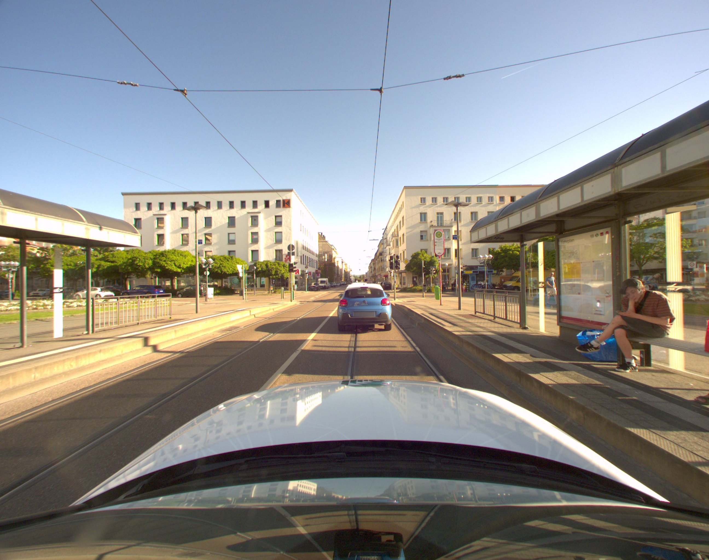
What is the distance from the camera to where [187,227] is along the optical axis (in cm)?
4701

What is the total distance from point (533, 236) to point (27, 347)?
11.5m

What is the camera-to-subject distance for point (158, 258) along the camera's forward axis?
113 ft

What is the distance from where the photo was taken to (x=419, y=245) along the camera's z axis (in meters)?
46.7

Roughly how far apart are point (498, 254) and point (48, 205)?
1645 inches

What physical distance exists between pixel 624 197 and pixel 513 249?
122 ft

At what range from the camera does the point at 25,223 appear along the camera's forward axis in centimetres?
455

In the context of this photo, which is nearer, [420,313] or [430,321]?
[430,321]

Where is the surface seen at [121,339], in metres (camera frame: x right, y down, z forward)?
(-5.27, 1.33, 5.87)

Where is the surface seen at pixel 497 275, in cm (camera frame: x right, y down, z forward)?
(2429, -44, 4654)

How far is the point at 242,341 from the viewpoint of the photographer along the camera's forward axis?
7.04 m

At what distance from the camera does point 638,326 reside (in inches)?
137

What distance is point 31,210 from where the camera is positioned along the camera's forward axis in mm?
4671

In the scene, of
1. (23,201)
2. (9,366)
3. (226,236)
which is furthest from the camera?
(226,236)

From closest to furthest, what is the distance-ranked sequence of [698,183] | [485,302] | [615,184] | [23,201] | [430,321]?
[615,184] → [698,183] → [23,201] → [430,321] → [485,302]

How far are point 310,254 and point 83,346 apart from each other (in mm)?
59122

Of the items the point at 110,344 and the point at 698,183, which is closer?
the point at 698,183

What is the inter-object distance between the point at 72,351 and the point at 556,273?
9541mm

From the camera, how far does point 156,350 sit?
614 cm

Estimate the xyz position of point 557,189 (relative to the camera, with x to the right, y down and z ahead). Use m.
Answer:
(2.81, -1.24, 3.77)

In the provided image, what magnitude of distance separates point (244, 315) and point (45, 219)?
7072 mm

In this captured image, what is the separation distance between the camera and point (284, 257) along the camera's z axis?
153 feet

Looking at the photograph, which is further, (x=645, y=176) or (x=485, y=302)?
(x=485, y=302)
